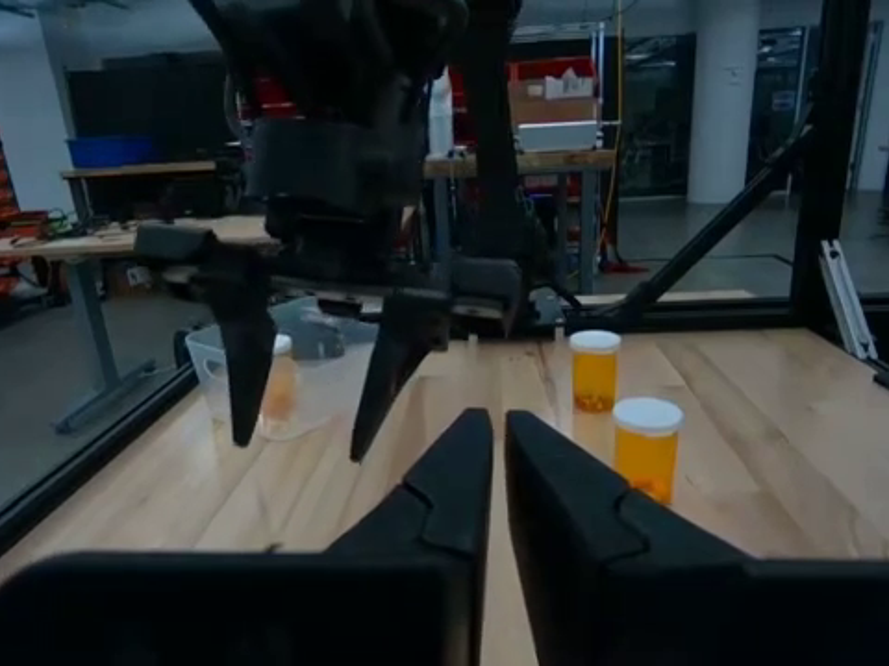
Measured only along the gripper's pointing direction, how far away from the fingertips is the white cap seen at x=643, y=415 in millimeters? About 267 millimetres.
Tell me the sideways distance I'd have to cover to line up with the white cap seen at x=643, y=415. Measure in millimeters. Estimate: 118 millimetres right.
